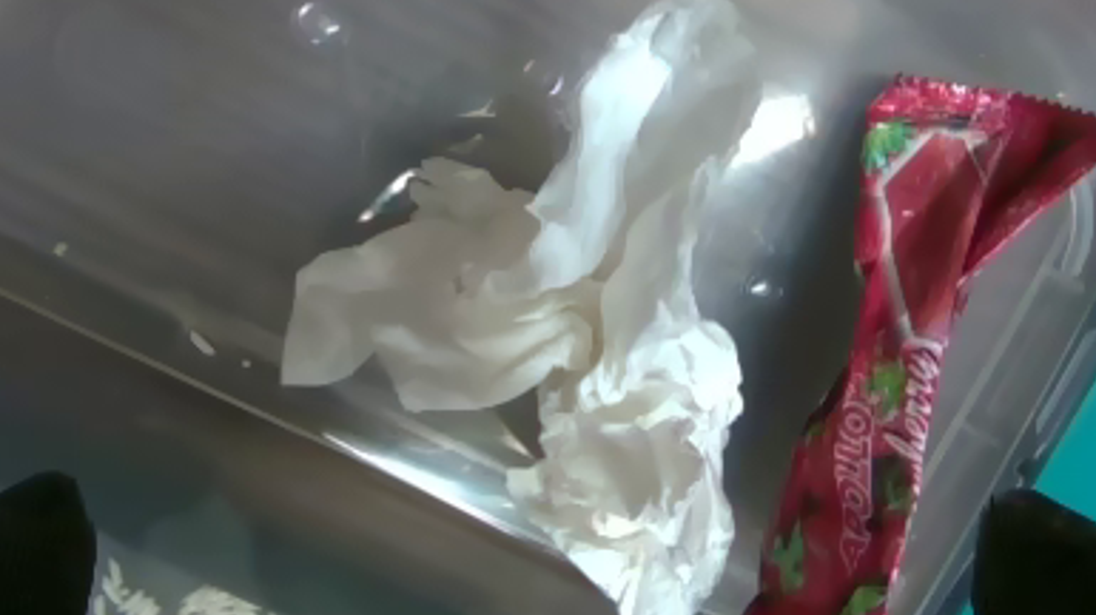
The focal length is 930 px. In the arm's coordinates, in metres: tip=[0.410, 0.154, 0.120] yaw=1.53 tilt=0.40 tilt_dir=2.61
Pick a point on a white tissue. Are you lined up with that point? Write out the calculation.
White tissue: at (519, 294)
Spot straight below the gripper: (447, 330)
Offset right in the picture ≈ 0.012 m
Offset up in the picture ≈ 0.009 m
Picture right, in the arm's axes = (cos(yaw), sin(yaw)) = (cos(1.53), sin(1.53)) = (0.041, 0.999)
Picture up, in the arm's axes = (-sin(yaw), cos(yaw)) = (-0.999, 0.041)
Move = offset right × picture right + offset up × picture up = 0.012 × (0.041, 0.999) + 0.009 × (-0.999, 0.041) = (-0.008, 0.012) m
New position = tip + move = (0.410, 0.154) + (-0.008, 0.012) = (0.402, 0.166) m
Length of the move = √((-0.008)² + 0.012²) = 0.014 m
Lined up (within 0.02 m)? 0.014 < 0.02, so yes
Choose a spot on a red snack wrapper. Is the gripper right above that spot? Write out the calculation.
Red snack wrapper: at (975, 152)
Spot straight below the gripper: (447, 330)
Offset right in the picture ≈ 0.125 m
Offset up in the picture ≈ 0.033 m
Picture right, in the arm's axes = (cos(yaw), sin(yaw)) = (cos(1.53), sin(1.53)) = (0.041, 0.999)
Picture up, in the arm's axes = (-sin(yaw), cos(yaw)) = (-0.999, 0.041)
Move = offset right × picture right + offset up × picture up = 0.125 × (0.041, 0.999) + 0.033 × (-0.999, 0.041) = (-0.028, 0.126) m
New position = tip + move = (0.410, 0.154) + (-0.028, 0.126) = (0.382, 0.280) m
Length of the move = √((-0.028)² + 0.126²) = 0.129 m
Lined up (within 0.02 m)? 0.129 ≥ 0.02, so no
